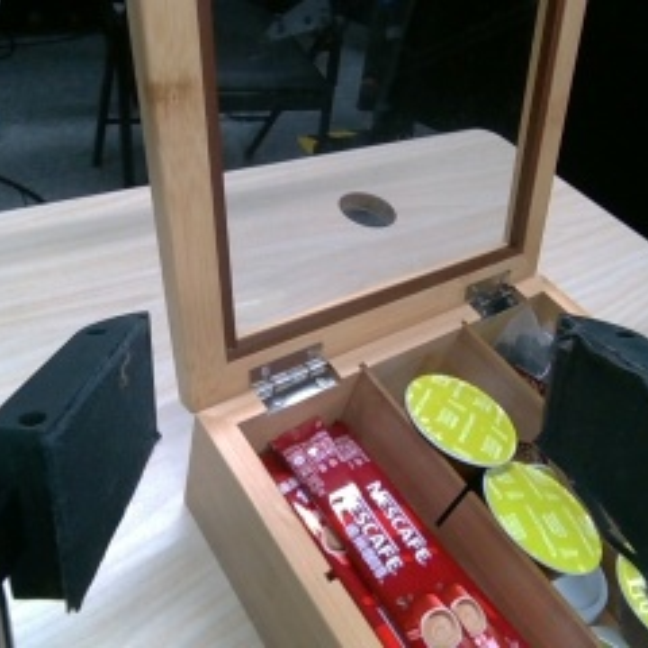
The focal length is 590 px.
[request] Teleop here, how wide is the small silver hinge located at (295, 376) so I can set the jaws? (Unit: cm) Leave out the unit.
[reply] 1.9
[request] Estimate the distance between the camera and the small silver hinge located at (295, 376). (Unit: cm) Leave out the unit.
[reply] 25.6
